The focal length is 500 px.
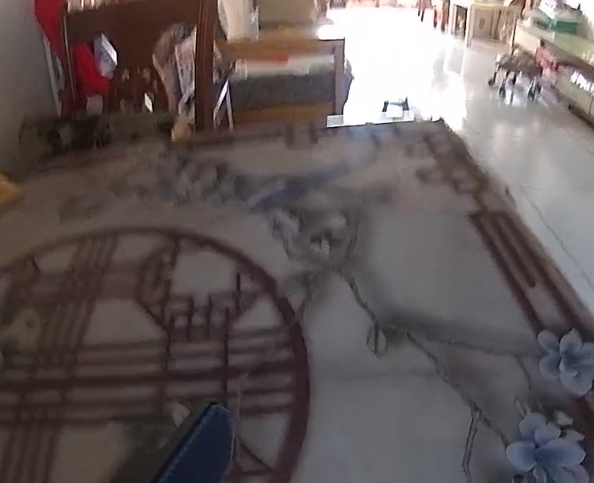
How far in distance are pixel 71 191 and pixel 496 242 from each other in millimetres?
548

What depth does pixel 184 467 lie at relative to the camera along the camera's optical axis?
0.301 feet

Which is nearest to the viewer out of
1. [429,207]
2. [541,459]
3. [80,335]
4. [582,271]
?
[541,459]

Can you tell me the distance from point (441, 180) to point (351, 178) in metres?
0.106

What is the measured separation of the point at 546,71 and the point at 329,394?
134.80 inches

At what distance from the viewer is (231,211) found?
54.4cm

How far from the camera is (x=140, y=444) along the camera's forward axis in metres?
0.313

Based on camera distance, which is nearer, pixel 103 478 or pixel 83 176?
pixel 103 478

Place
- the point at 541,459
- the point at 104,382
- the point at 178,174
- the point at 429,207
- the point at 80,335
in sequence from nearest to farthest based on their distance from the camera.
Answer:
the point at 541,459
the point at 104,382
the point at 80,335
the point at 429,207
the point at 178,174

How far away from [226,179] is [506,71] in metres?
3.120

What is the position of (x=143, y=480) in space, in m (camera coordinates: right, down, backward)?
(-0.031, 0.043, -0.083)

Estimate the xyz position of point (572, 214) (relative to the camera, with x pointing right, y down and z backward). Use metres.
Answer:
(1.139, -0.127, -1.832)

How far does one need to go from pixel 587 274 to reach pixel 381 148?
1.273 m

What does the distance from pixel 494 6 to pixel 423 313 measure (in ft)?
15.123

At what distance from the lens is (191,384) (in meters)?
0.353

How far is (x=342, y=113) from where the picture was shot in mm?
2246

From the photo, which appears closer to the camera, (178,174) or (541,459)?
(541,459)

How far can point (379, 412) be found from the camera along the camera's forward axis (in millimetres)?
314

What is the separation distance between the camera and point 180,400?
34.1 cm

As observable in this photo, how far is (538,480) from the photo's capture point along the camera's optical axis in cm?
25.1

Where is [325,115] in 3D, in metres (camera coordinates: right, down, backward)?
(0.115, -0.587, -2.265)

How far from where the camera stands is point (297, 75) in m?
2.180
